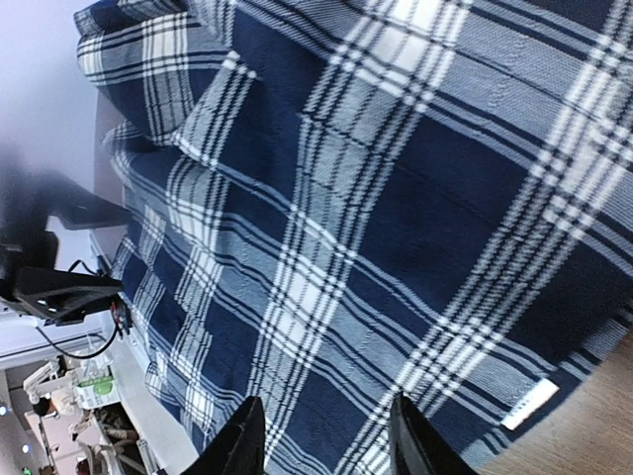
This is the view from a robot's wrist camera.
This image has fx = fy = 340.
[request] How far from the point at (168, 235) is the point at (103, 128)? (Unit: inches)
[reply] 16.0 in
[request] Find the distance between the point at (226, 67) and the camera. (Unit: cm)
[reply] 14.1 cm
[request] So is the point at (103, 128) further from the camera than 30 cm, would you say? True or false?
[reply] true
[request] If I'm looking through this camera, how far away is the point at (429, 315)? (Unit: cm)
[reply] 12.5 cm
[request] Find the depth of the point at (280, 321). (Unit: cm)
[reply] 18.2 cm
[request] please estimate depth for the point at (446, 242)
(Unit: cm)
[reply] 11.5 cm
